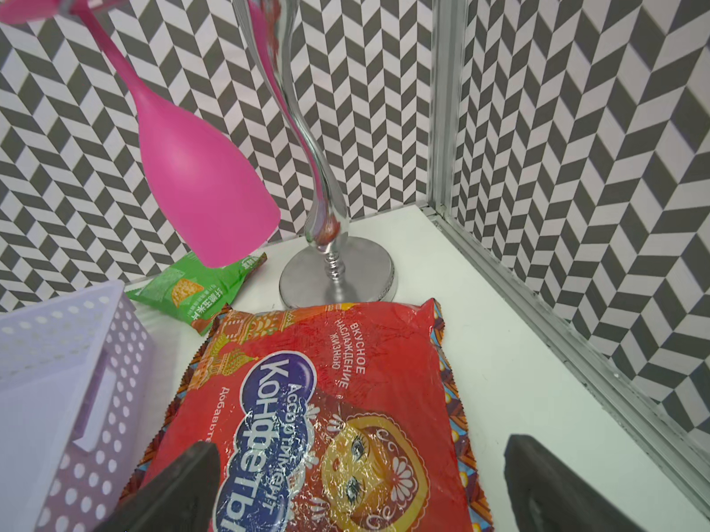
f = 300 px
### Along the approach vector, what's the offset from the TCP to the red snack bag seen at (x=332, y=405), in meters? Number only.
0.09

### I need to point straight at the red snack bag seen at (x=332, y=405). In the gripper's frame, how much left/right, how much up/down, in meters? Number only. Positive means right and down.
(-0.01, 0.09)

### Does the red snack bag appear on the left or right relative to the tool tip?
left

